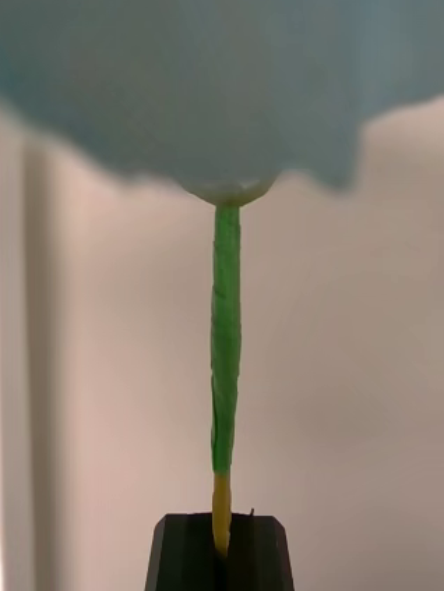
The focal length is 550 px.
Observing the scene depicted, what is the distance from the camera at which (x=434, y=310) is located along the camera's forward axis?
0.817 ft

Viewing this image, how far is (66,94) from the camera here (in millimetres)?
233

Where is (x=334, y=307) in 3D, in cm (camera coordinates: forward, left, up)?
(25.1, -5.1, -0.5)

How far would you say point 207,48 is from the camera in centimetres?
22.8

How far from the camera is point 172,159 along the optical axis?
235mm

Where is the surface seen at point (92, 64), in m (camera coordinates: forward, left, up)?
(0.231, 0.056, 0.101)

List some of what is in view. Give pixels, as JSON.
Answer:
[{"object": "thin green stem", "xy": [224, 371]}]

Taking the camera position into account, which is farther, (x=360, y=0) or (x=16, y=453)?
(x=16, y=453)

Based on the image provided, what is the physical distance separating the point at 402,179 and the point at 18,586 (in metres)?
0.263

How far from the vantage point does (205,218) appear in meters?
0.250

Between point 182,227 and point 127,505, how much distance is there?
134mm

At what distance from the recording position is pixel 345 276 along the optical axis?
250 millimetres

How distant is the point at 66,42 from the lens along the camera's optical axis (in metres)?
0.230

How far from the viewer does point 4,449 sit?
0.858 feet

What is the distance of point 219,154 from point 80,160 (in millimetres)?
65

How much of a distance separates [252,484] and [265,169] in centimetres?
14.6
